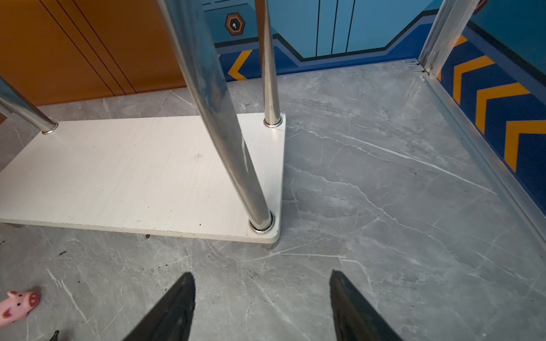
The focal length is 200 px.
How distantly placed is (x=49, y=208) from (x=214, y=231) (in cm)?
26.3

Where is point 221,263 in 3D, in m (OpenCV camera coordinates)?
(-0.072, 0.120, 0.280)

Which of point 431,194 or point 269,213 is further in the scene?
point 431,194

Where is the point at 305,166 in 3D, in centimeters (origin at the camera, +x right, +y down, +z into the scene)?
(5.4, -0.8, 35.3)

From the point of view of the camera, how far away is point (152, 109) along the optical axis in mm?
493

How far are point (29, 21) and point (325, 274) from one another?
793 millimetres

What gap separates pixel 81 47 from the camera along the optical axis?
1.570ft

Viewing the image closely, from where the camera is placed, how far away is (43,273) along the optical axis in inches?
11.59

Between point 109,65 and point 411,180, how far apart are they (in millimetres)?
734

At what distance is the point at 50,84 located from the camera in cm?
55.5

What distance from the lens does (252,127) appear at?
0.324 meters

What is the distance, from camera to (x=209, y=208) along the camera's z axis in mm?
255

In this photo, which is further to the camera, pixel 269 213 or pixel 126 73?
pixel 126 73

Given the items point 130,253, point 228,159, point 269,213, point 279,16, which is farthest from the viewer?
point 279,16

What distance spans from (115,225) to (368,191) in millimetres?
357

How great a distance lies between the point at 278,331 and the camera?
0.235 meters

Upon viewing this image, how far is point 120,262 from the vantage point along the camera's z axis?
0.963 ft

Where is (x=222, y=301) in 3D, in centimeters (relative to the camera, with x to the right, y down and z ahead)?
(-6.4, 15.4, 25.5)

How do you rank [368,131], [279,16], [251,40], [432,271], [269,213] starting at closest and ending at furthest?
[269,213] < [432,271] < [368,131] < [279,16] < [251,40]

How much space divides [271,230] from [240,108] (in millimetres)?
307

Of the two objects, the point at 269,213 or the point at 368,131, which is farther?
the point at 368,131

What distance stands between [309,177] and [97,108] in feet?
1.958

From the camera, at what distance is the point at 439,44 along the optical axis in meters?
0.466
